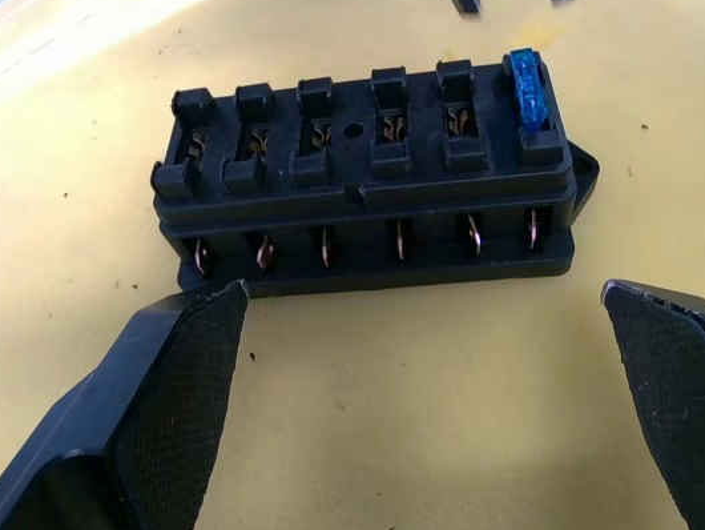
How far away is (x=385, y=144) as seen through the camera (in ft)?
0.387

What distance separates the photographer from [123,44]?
0.201 m

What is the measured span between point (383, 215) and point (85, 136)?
0.120 m

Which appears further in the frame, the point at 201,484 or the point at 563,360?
the point at 563,360

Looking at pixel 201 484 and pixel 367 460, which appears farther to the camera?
pixel 367 460

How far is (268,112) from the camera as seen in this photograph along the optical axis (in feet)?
0.410

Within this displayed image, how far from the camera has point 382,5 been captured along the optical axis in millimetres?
180

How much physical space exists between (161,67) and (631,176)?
0.159 m

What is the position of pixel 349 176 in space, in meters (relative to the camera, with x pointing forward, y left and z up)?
(0.111, 0.001, 0.019)

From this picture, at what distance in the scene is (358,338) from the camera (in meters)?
0.120

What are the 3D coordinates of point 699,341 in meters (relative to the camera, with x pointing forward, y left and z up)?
(0.069, -0.047, -0.010)

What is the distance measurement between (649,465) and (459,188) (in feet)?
0.206

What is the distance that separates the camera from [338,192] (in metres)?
0.109

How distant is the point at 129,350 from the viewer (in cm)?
6.9

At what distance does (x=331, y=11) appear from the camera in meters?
0.185

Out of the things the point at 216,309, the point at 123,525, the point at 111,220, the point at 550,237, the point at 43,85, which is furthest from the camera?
the point at 43,85

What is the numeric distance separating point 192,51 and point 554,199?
5.77 inches
